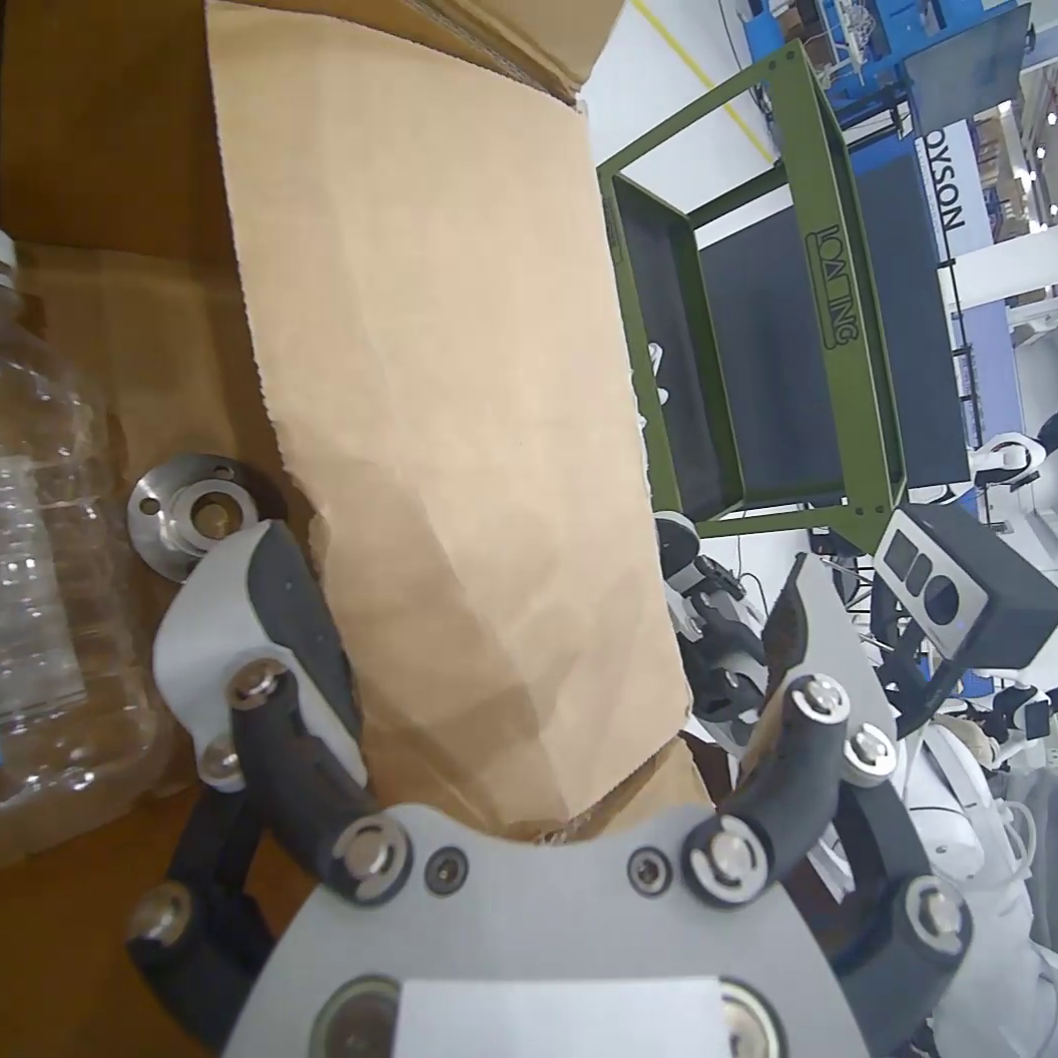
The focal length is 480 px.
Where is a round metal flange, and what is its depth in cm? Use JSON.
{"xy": [190, 501], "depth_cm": 19.3}
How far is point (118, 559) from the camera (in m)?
0.17
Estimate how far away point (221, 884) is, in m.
0.07
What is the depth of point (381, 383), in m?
0.12
